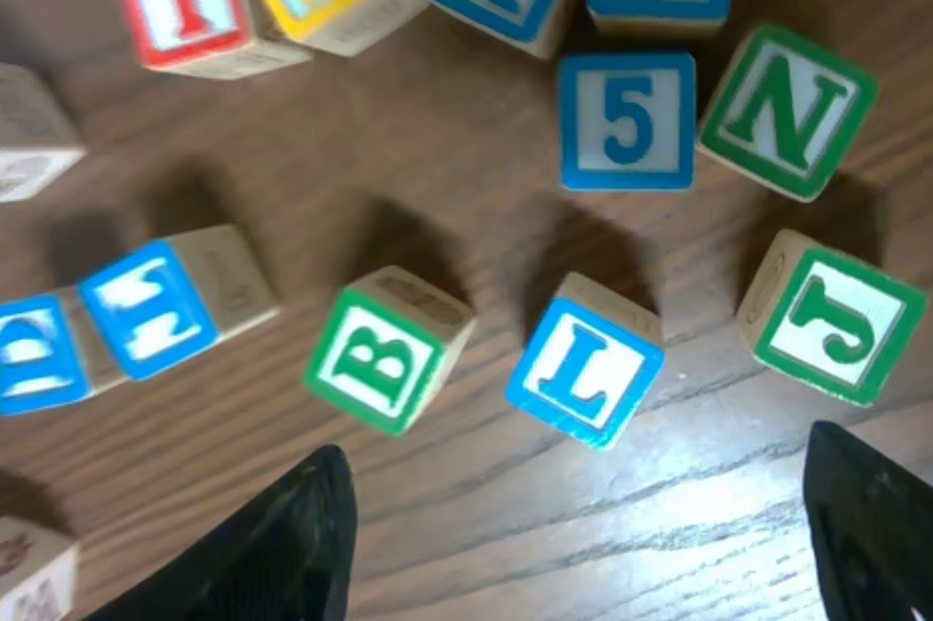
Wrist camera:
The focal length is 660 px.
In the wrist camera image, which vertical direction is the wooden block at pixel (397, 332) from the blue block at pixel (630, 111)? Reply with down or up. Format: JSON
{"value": "down"}
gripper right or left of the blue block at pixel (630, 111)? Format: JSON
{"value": "left"}
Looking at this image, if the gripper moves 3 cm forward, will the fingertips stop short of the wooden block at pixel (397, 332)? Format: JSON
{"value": true}
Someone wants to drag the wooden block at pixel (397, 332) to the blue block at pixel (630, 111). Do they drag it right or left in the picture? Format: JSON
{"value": "right"}
